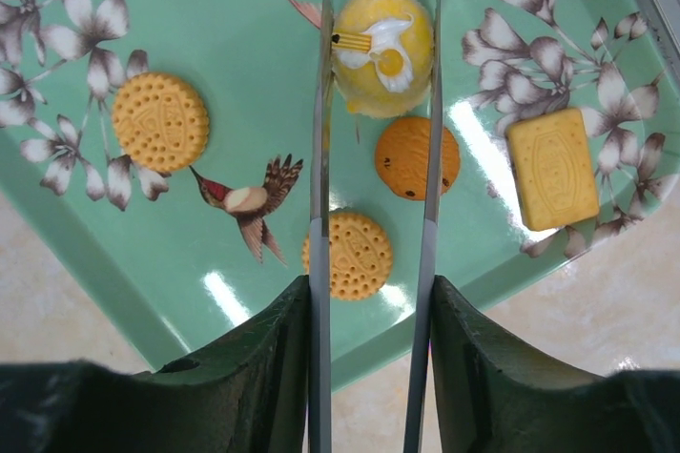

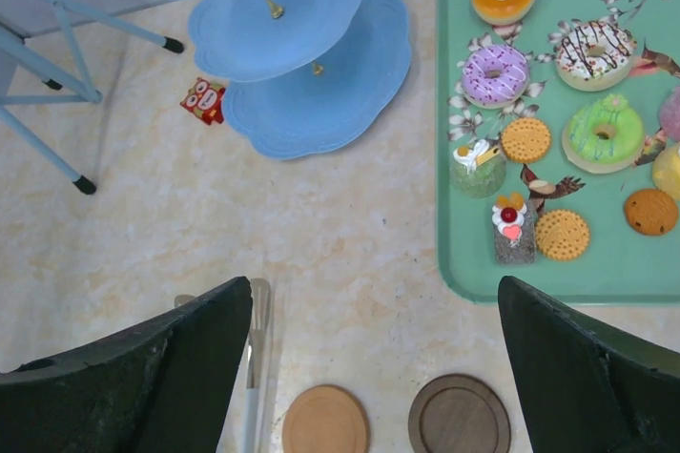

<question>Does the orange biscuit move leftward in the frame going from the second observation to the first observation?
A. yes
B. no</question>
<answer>A.</answer>
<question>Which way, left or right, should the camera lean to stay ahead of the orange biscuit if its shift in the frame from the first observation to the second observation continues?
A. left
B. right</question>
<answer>B.</answer>
